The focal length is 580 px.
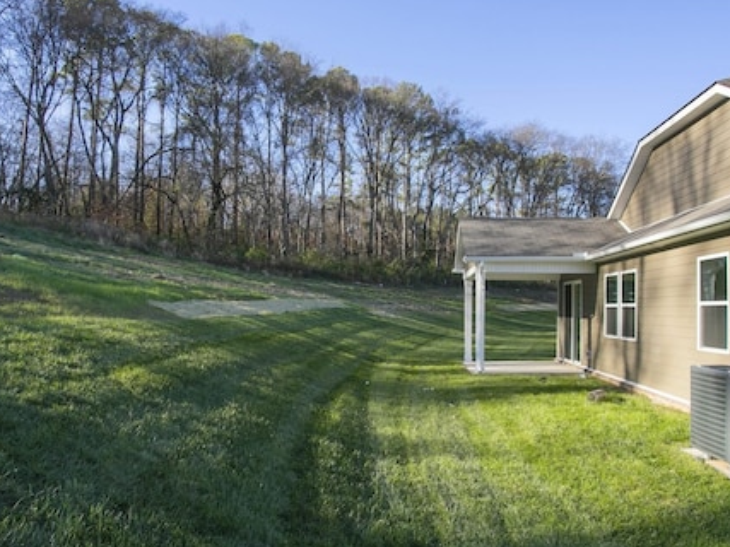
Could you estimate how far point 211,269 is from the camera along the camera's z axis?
23.6 meters

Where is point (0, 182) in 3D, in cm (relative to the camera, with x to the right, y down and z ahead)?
(-2021, -505, 3226)

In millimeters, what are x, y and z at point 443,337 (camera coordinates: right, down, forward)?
(2674, 2199, 19825)

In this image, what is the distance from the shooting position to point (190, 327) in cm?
953

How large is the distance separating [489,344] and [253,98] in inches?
1042

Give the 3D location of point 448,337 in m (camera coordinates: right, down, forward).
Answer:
(2.87, 2.21, 19.97)

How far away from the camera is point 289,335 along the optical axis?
12.1 m

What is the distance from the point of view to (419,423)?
274 inches

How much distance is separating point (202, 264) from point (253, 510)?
23.0m

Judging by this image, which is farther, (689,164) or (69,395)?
(689,164)

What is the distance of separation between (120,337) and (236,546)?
476cm

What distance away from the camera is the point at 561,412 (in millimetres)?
7513

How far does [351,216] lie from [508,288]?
44.3 ft

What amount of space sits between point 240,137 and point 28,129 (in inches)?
466

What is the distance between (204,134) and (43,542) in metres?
35.7

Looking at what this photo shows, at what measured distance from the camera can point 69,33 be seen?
3200 centimetres

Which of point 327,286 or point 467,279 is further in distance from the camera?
point 327,286

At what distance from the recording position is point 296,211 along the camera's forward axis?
42.9m

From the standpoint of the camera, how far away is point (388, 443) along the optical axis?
5.95 meters

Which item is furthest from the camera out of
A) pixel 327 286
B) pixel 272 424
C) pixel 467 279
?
pixel 327 286

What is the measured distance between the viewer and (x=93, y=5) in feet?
106

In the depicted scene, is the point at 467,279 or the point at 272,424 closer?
the point at 272,424

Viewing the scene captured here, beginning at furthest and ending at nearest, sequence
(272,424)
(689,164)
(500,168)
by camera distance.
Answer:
(500,168) > (689,164) > (272,424)
